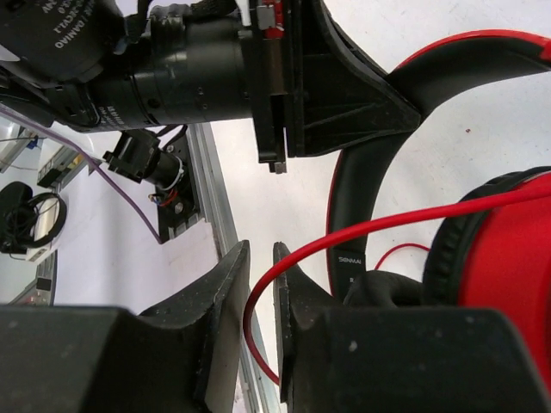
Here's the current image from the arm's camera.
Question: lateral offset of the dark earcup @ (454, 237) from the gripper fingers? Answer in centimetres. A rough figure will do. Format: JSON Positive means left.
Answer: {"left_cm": -6}

